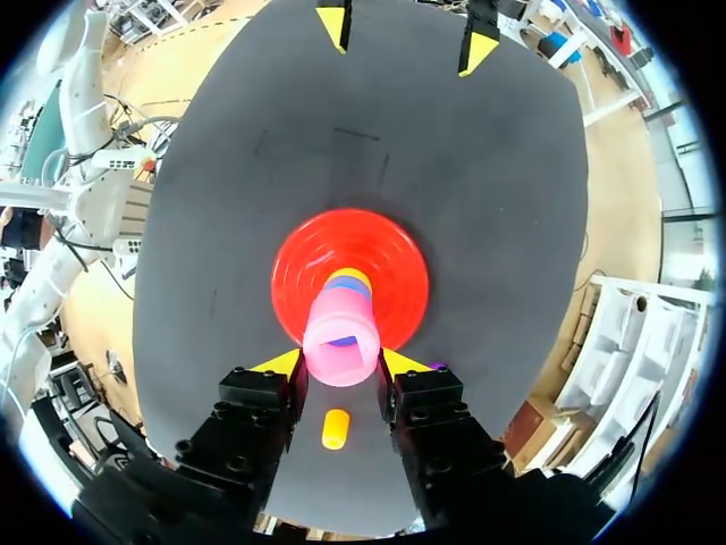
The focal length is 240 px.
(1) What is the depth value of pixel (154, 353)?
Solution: 0.312 meters
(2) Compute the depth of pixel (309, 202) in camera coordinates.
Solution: 0.260 meters
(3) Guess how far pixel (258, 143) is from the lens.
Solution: 0.259 meters
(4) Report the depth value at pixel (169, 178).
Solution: 0.277 meters
